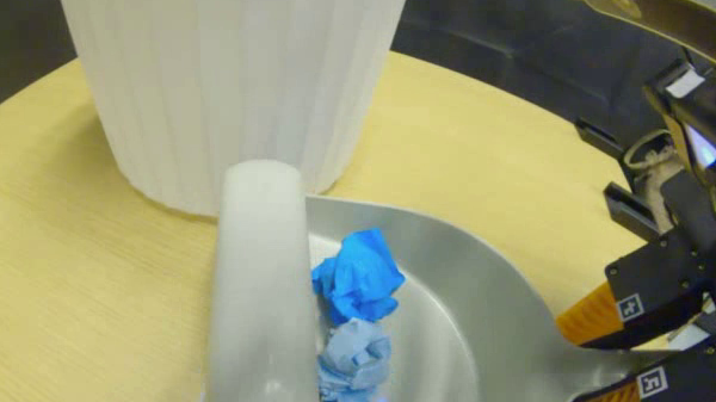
Q1. What distance is the surface at <66, 111> from the camera at? (in inches)
A1. 15.2

Q2. What distance is the surface at <117, 333> from the camera at? (in inches)
A2. 8.4

Q3. What distance is the surface at <67, 257> from the camera at? (in inches)
A3. 9.5

Q4. What distance is the surface at <172, 209> from the camera at? (in inches)
A4. 12.1

